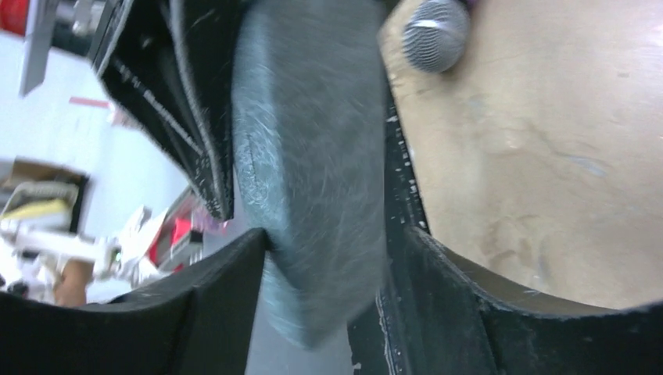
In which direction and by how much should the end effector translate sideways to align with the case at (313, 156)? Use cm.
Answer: left: 0.7 centimetres
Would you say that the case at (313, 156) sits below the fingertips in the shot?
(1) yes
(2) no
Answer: (2)
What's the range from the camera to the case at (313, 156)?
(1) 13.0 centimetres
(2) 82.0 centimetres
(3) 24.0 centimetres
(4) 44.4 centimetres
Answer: (1)
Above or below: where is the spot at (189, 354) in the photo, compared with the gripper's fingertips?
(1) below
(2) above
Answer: (1)
